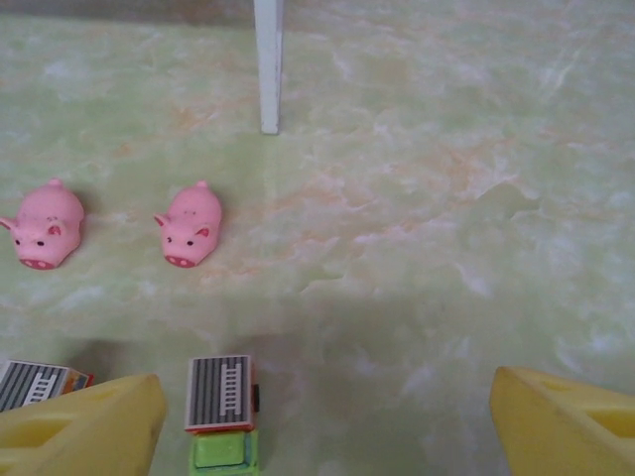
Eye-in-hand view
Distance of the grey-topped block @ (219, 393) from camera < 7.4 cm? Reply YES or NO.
NO

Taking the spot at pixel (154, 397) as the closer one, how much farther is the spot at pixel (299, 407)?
About 10 cm further away.

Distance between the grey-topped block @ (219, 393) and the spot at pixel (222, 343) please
They're about 5 cm apart.

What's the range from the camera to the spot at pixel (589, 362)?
22 cm from the camera.

